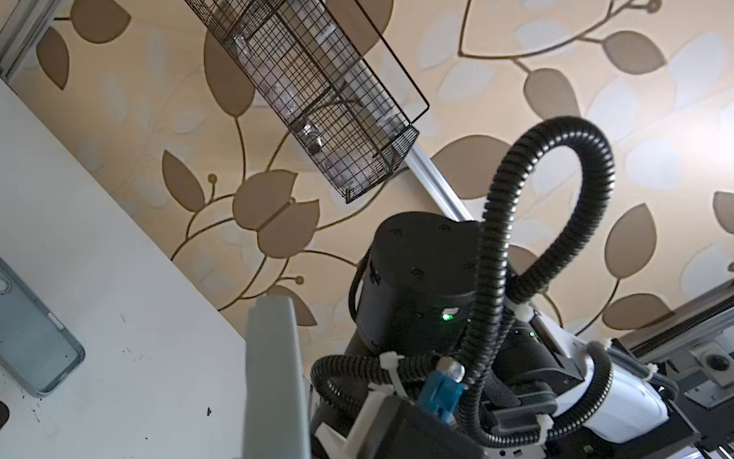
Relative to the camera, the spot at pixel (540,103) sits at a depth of 67.1 cm.
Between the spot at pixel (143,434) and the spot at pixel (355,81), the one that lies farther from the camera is the spot at pixel (355,81).
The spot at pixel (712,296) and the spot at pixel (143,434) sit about 86.4 cm from each other.
